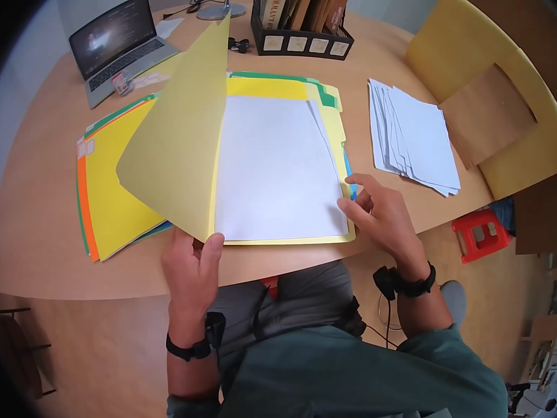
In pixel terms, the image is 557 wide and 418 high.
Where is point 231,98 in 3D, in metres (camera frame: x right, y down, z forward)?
(-0.101, -0.224, 0.390)

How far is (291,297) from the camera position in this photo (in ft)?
1.669

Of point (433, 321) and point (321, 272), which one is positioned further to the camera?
point (321, 272)

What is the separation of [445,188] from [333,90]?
38.4cm

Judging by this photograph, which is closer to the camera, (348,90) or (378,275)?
(378,275)

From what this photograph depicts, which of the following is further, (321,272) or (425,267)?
(321,272)

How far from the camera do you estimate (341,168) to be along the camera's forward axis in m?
0.367

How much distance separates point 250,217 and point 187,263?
11.7 centimetres

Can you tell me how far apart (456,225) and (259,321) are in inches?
72.39

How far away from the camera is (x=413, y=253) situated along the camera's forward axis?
0.858ft

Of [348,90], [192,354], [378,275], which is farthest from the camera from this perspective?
[348,90]

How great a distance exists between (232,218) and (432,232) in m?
1.681

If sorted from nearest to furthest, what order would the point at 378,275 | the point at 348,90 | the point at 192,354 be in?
1. the point at 192,354
2. the point at 378,275
3. the point at 348,90

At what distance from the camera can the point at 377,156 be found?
0.428 meters

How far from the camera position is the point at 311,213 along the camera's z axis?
1.076 feet

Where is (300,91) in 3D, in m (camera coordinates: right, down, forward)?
(0.045, -0.262, 0.425)

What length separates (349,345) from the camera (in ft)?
1.015

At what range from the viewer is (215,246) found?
0.798 ft

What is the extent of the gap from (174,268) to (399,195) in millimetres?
328

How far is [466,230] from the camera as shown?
4.282ft

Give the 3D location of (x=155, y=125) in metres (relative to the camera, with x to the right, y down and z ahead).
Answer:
(-0.226, -0.148, 0.319)

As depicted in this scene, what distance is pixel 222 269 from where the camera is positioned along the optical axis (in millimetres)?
308

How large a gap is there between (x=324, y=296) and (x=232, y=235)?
311 mm
